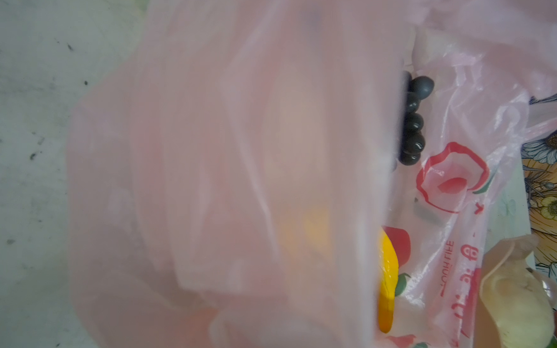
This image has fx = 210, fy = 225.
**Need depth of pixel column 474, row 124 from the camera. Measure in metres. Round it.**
About 0.19 metres

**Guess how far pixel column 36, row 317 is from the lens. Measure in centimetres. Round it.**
About 9 centimetres

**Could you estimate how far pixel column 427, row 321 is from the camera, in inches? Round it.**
About 8 inches

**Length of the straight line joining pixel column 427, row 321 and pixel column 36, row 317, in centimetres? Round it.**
About 26 centimetres

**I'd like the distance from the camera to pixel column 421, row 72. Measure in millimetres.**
About 190 millimetres

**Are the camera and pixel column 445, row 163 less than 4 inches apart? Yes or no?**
No

